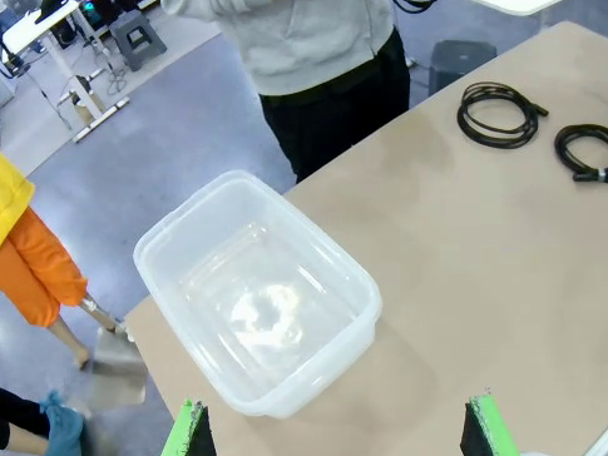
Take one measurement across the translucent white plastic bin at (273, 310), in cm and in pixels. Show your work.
True size ≈ 21.3 cm
Edge pixels: (188, 350), (326, 234)
Apparent size = √((326 − 188)² + (350 − 234)²) = 180 px
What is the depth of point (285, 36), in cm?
76.6
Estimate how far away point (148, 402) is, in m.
1.656
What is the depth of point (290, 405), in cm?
51.9
